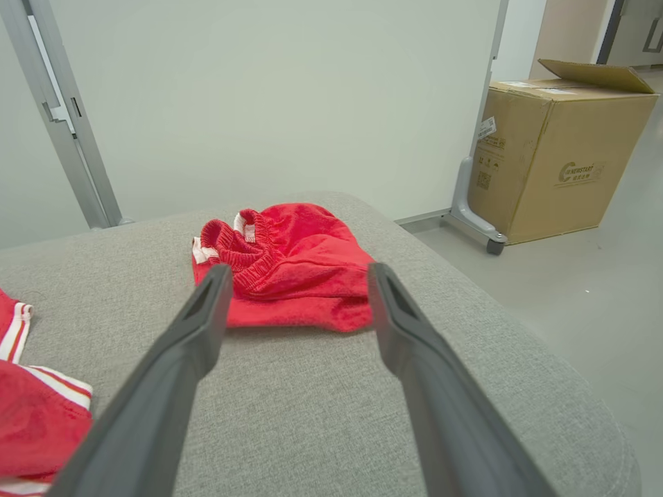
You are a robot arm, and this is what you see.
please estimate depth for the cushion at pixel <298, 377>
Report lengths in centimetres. 23.6 cm.
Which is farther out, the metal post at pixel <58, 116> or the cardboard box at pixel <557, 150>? The cardboard box.
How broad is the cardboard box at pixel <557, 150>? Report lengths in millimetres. 411 mm.
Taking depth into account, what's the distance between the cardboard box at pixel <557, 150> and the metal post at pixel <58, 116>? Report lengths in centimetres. 110.9 cm.
